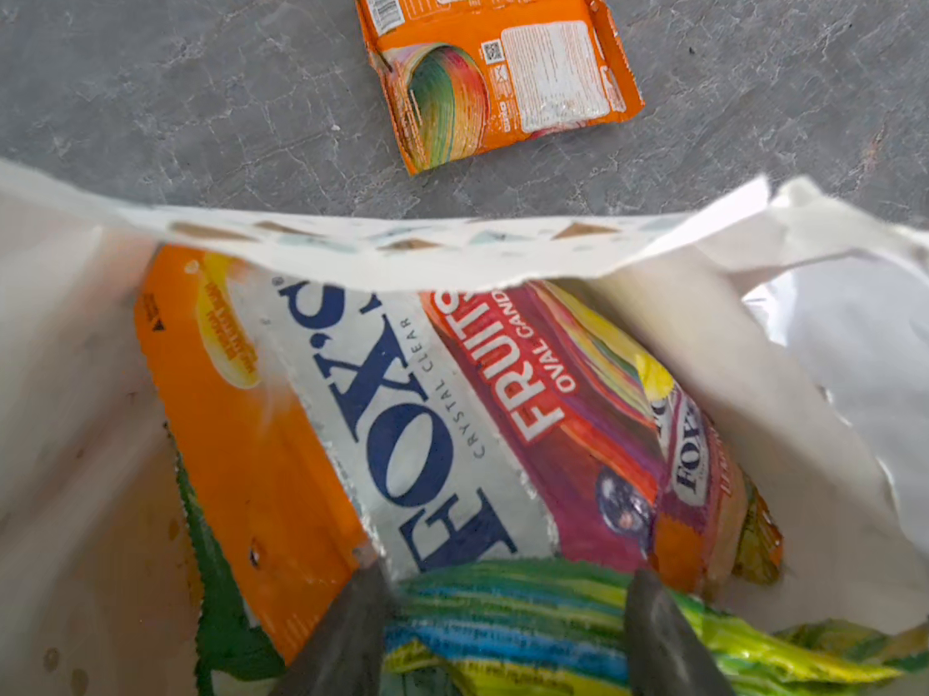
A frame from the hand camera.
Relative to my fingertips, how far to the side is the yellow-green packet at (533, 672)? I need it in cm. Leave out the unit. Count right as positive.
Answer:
0.6
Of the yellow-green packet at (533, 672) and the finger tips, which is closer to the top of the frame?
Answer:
The finger tips.
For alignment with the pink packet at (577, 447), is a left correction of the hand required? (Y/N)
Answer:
N.
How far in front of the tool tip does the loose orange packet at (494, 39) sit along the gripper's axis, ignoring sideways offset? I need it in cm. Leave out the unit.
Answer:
29.0
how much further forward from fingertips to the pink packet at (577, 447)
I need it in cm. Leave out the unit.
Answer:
3.1
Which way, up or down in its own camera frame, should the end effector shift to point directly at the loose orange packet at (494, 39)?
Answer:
up
